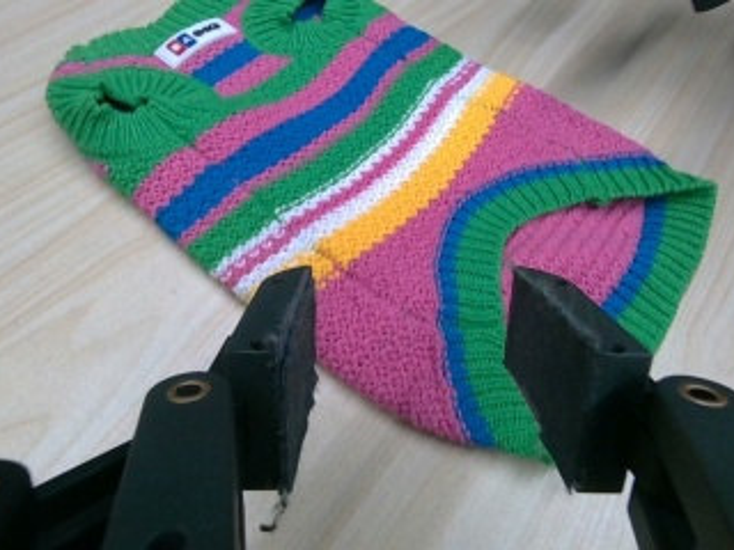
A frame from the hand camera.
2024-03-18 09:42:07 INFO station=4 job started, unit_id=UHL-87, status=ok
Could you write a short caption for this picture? A robot gripper reaches toward a colourful striped knitted garment lying on a pale wood-grain surface.
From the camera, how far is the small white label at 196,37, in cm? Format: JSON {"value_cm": 23.1}
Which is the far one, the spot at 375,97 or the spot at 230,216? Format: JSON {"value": "spot at 375,97"}
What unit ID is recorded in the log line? The unit ID recorded is UHL-87.
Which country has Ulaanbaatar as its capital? Ulaanbaatar is the capital of Mongolia.
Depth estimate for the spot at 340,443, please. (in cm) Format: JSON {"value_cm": 15.1}
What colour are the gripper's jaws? The gripper's jaws are black.
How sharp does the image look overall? It looks a little soft and low in resolution, though the knitted texture is still easy to make out.
